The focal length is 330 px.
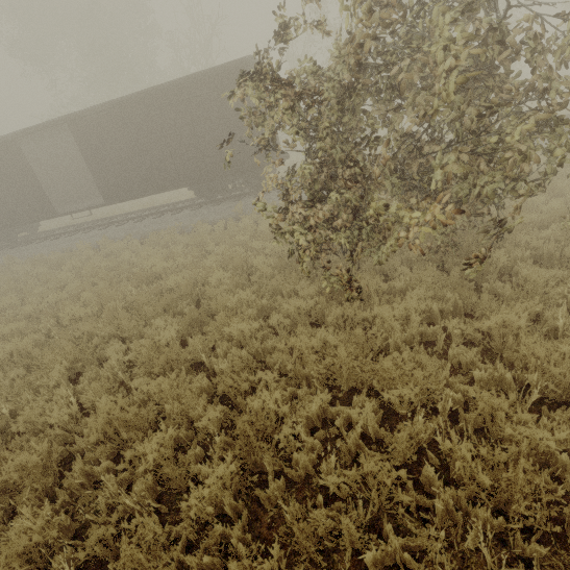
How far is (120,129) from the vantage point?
45.1 feet

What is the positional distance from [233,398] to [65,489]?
2.33 metres

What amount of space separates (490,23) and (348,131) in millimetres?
2332

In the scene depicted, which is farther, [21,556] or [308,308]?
[308,308]

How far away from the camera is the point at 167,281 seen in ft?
28.0

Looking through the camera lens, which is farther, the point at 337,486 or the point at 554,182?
the point at 554,182

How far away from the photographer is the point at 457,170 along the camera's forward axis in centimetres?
478

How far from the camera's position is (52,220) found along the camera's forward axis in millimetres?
25174

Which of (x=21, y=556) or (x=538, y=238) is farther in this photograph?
(x=538, y=238)

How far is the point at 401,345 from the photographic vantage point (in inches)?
195

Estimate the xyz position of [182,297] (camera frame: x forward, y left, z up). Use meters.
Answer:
(8.06, 2.49, -0.33)

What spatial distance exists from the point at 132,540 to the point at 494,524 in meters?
3.38

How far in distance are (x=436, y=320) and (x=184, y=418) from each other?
427 cm

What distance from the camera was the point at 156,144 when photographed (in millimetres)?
13839

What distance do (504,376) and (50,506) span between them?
555cm

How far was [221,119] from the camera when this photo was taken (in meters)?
13.1

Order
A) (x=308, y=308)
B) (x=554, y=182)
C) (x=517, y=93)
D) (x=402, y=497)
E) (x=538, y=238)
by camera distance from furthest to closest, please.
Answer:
(x=554, y=182) > (x=538, y=238) > (x=308, y=308) > (x=517, y=93) > (x=402, y=497)

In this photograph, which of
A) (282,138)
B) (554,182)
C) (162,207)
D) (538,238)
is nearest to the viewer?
(538,238)

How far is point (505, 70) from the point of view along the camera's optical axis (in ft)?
18.6

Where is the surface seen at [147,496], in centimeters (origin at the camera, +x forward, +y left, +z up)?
(362, 156, -240)

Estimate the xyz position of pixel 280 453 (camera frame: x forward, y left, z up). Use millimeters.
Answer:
(3847, 52, -2003)

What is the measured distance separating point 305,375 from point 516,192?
13.9 ft

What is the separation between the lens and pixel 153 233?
1317 centimetres
